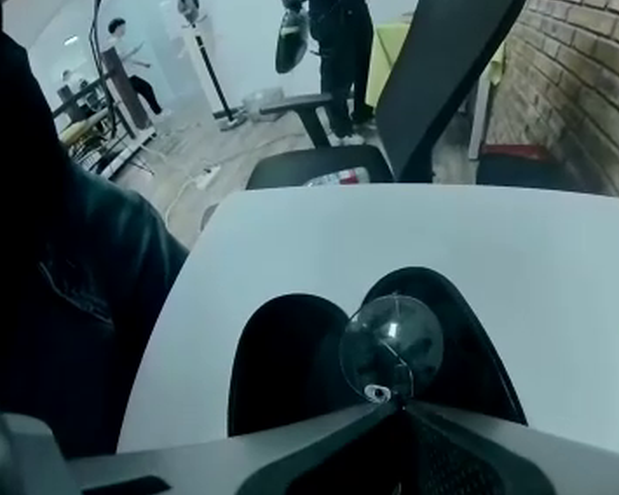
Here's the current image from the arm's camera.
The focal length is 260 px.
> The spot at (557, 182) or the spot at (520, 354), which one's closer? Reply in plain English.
Closer: the spot at (520, 354)
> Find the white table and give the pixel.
(593, 281)
